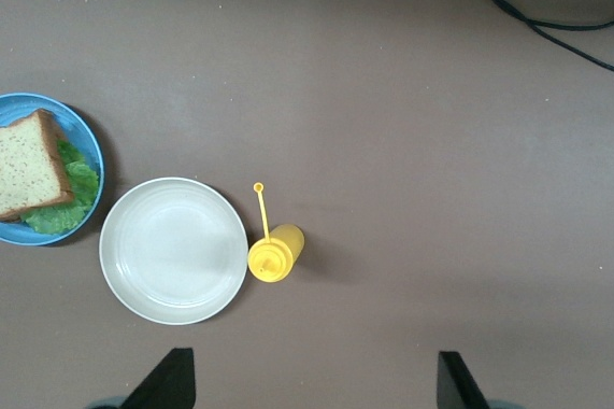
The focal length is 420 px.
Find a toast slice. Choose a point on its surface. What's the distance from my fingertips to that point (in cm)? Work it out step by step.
Where the fingertips would meet: at (319, 360), depth ≈ 16.4 cm
Toast slice: at (34, 182), depth ≈ 51.0 cm
Ahead = object depth - fingertip depth = 51.0 - 16.4 = 34.6 cm
Right of the fingertips ≈ -37.5 cm
Down from the fingertips ≈ -9.2 cm
Distance = √(ahead² + right² + down²) = √(34.6² + (-37.5)² + (-9.2)²) = 51.8 cm
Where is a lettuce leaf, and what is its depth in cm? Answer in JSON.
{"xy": [60, 217], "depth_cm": 53.8}
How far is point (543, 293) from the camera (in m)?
0.59
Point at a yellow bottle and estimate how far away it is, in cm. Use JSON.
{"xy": [273, 255], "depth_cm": 42.9}
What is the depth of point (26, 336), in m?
0.58
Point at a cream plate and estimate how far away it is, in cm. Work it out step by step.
Position in the image: (173, 236)
Opposite edges: (174, 178), (174, 324)
Span in pixels = 324 - 178 = 146 px
True span ≈ 19.8 cm
Distance = focal length · true span / span in pixels = 420 · 19.8 / 146 = 57.0 cm
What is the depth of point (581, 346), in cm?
59.7
